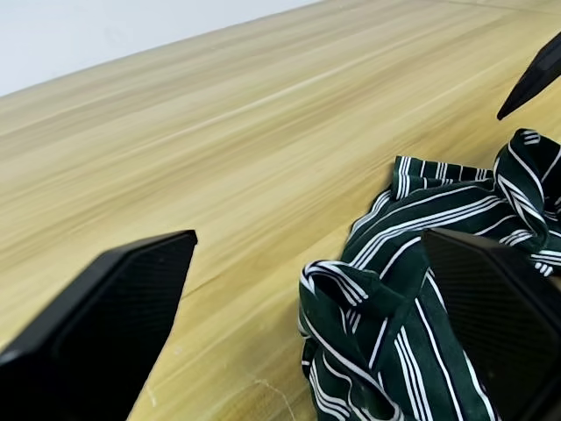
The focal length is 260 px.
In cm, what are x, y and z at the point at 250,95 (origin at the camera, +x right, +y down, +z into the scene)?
(-5.3, -19.5, 40.1)

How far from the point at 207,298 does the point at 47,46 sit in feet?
1.95

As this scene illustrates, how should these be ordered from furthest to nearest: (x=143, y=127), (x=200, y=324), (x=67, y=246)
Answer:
(x=143, y=127)
(x=67, y=246)
(x=200, y=324)

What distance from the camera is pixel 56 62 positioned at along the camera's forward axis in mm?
490

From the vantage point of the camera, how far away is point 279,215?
244 mm

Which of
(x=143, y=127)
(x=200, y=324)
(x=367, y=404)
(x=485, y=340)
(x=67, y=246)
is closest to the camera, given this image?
(x=485, y=340)

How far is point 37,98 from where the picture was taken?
458 millimetres

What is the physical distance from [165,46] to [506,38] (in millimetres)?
660

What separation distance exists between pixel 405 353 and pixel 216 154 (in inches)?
10.73

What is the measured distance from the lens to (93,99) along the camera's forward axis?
0.44m

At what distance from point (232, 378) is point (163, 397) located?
42 millimetres

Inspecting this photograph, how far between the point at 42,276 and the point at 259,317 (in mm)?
199

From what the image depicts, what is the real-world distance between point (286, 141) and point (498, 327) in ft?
0.95

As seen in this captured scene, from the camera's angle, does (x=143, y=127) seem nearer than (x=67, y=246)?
No

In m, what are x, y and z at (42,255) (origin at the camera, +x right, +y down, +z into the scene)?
(-0.225, 0.029, 0.245)

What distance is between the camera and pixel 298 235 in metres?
0.23

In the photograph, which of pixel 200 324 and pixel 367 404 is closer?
pixel 367 404

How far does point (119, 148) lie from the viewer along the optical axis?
1.121 ft

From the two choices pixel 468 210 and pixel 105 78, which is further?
pixel 105 78

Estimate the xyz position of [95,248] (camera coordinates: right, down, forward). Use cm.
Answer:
(-17.5, 2.2, 24.5)

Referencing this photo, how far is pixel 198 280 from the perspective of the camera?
0.21 meters

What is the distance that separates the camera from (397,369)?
0.14m

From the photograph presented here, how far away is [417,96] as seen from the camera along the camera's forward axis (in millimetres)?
355
